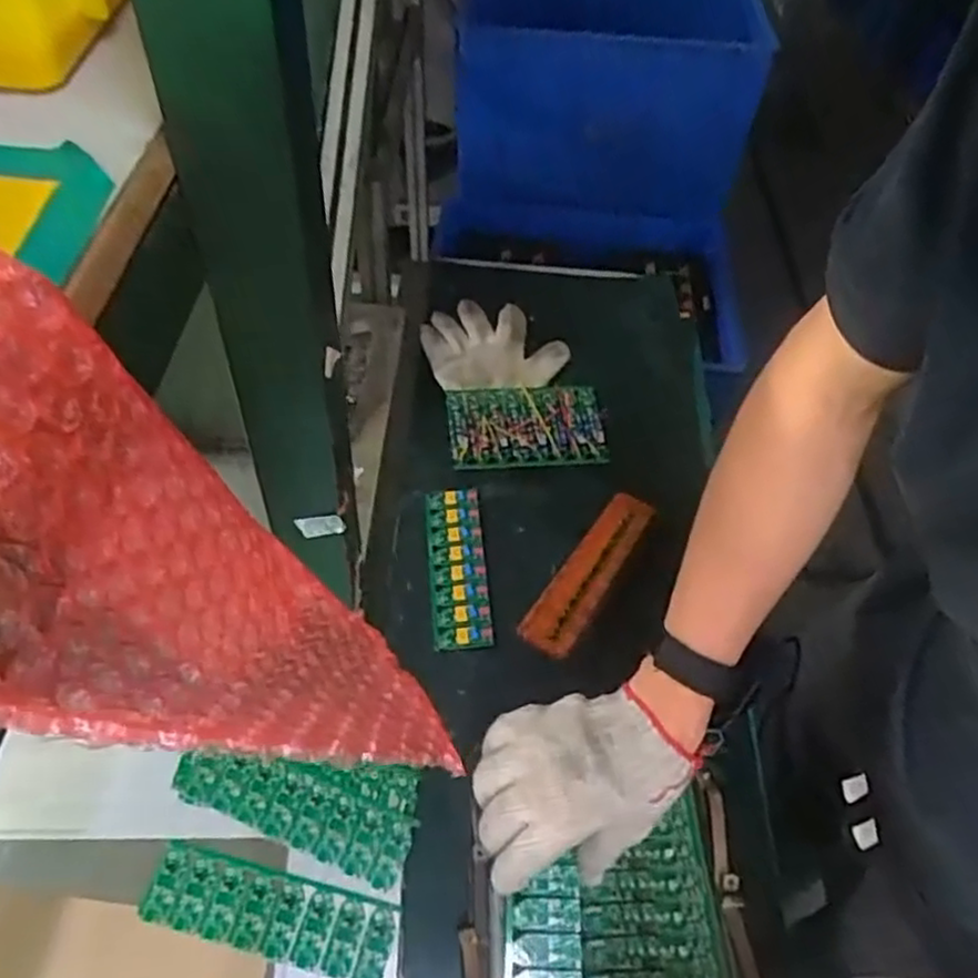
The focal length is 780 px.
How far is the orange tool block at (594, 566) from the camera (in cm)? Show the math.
Edges: (641, 500), (537, 649)
Real span ≈ 16.4 cm
Span in pixels = sqrt((641 - 537)^2 + (649 - 500)^2) = 182 px
Depth = focal length * real span / span in pixels = 780 * 16.4 / 182 = 70.3 cm
